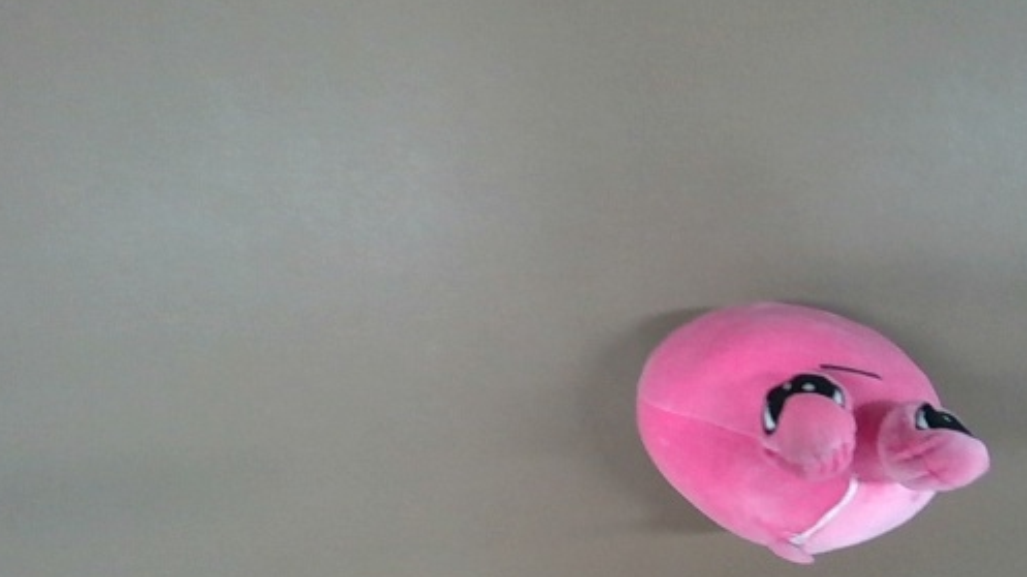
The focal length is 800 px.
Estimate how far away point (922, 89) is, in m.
0.537
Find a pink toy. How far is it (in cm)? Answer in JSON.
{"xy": [786, 414], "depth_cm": 38.6}
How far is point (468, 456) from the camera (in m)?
0.574
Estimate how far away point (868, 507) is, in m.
0.442
